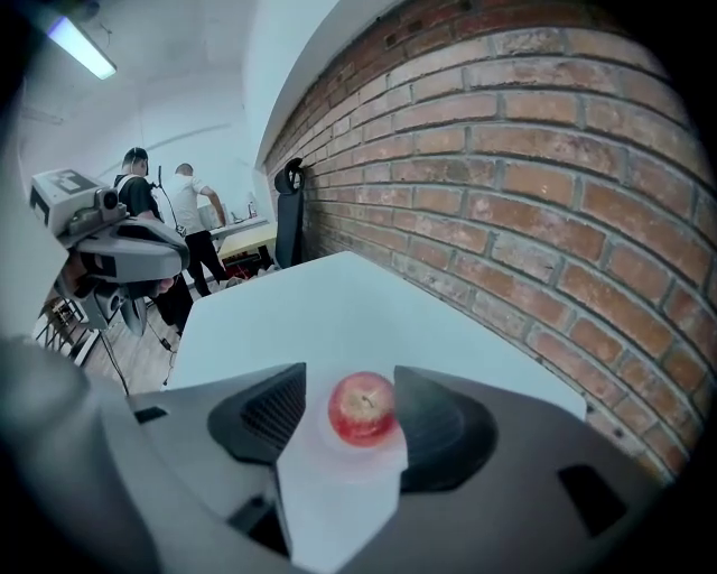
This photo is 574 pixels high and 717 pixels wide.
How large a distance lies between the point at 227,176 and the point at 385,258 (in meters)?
2.453

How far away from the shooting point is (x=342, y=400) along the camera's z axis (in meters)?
0.146

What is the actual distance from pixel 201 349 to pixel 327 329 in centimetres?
29.2

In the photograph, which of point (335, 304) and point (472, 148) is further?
point (335, 304)

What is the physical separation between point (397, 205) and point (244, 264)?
1108mm

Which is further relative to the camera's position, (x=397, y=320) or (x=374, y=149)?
(x=374, y=149)

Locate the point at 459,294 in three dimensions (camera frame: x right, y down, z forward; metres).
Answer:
(0.234, 0.017, 0.332)

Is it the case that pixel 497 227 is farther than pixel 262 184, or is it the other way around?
pixel 262 184

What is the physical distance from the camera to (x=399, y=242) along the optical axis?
1.449 ft

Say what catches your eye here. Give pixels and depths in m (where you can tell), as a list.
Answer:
- apple [362, 408]: 0.136 m
- plate [373, 461]

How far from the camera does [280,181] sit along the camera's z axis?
0.775 m

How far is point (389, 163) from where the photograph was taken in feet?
1.191

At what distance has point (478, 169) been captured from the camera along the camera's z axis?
0.692 ft

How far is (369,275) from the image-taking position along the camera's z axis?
509mm

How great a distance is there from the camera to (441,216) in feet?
1.015

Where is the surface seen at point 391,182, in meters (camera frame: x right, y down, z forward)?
(0.099, -0.266, 0.384)

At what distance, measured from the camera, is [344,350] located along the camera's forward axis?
0.956ft

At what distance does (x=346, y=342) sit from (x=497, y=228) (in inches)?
13.25
